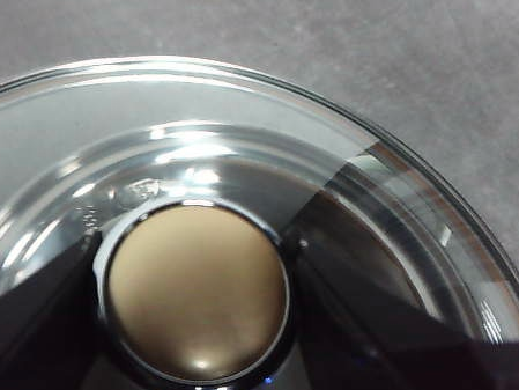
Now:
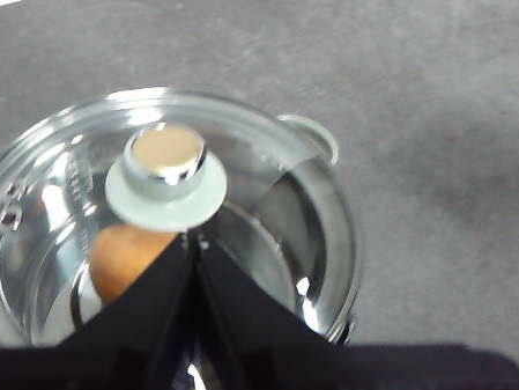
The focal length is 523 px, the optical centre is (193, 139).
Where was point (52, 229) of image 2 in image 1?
hidden
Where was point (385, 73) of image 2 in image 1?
[467, 61]
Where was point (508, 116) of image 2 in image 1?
out of view
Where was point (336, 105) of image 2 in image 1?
[409, 103]
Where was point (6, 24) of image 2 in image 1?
out of view
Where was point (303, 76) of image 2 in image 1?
[367, 63]
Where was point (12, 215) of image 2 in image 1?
hidden
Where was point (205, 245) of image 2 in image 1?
on the gripper
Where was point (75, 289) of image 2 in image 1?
hidden
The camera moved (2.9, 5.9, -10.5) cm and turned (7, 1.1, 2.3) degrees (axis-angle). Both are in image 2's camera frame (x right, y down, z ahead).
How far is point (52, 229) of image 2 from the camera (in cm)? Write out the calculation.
Same point in image 1: hidden, so can't triangulate
Depth by eye ≈ 37.9 cm
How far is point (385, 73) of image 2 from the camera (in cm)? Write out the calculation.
Same point in image 1: (467, 61)
Lens distortion: small
Corrected for the turn = (467, 61) rotated by (-7, -1.1, -2.3) degrees = (449, 115)
Disparity in x = 449 - 385 = 64 px
Pixels from centre = 449 - 193 = 256 px
Depth = (focal length * move right - pixels from centre * move ahead) / disparity = (523 * 2.9 - 256 * (-10.5)) / 64 = (1516.7 - (-2688)) / 64 = 4204.7 / 64 = 65.7 cm
